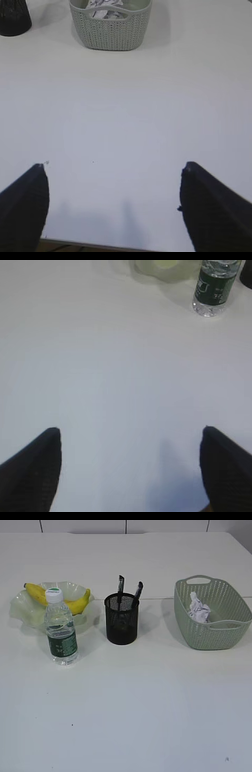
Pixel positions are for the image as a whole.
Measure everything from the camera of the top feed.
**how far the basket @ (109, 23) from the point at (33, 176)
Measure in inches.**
The distance is about 16.1 inches.

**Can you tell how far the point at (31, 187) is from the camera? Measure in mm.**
Roughly 97 millimeters from the viewpoint.

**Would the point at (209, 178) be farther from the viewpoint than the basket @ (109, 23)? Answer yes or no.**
no

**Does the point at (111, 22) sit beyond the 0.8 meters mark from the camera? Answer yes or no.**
no

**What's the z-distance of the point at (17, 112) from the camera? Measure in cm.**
41.5 centimeters.

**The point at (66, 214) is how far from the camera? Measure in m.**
The depth is 0.324 meters.

